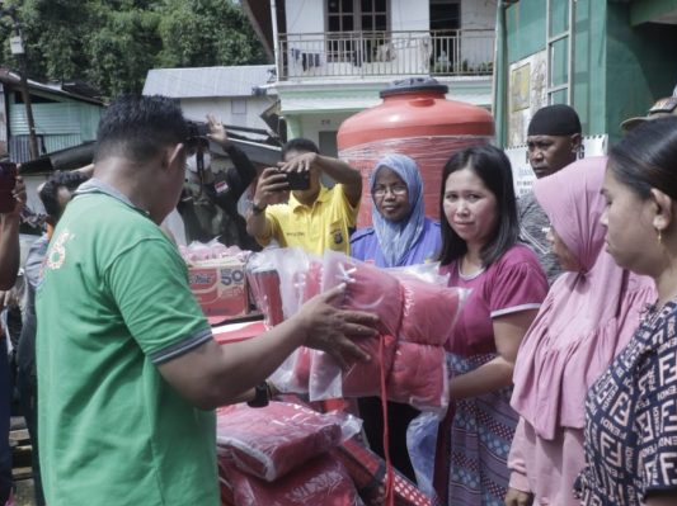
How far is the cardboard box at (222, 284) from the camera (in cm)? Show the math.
Opposite edges: (190, 288), (248, 288)
Real span ≈ 22.9 cm
Span in the image = 248 - 190 = 58 px
Focal length ≈ 790 px
Distance from the camera = focal length × real span / span in the image = 790 × 22.9 / 58 = 311.9 cm
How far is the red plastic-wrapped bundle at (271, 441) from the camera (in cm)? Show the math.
Opposite edges: (216, 445), (341, 434)
Real span ≈ 33.5 cm
Span in the image = √((341 - 216)² + (445 - 434)²) = 125 px
Distance from the camera = focal length × real span / span in the image = 790 × 33.5 / 125 = 211.7 cm
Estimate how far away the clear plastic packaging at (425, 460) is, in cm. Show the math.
Opposite edges: (433, 412), (426, 495)
Real span ≈ 28.2 cm
Span in the image = √((433 - 426)² + (495 - 412)²) = 83 px
Distance from the camera = focal length × real span / span in the image = 790 × 28.2 / 83 = 268.4 cm
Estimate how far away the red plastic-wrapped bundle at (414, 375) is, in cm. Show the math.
Opposite edges: (418, 343), (418, 407)
Real span ≈ 16.7 cm
Span in the image = 407 - 343 = 64 px
Distance from the camera = focal length × real span / span in the image = 790 × 16.7 / 64 = 206.1 cm
